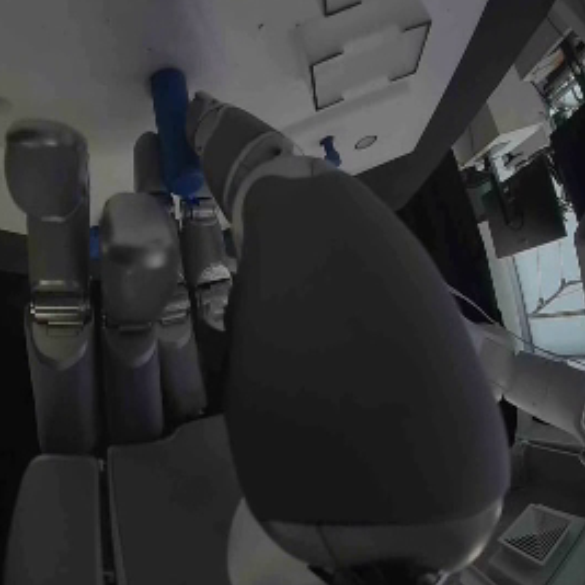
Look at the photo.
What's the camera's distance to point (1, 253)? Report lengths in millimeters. 193
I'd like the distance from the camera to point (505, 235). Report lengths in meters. 1.584
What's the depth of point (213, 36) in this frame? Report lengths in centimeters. 10.6
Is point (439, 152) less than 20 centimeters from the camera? No.
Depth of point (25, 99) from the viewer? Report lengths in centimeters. 7.4
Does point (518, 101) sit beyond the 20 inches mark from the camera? Yes.
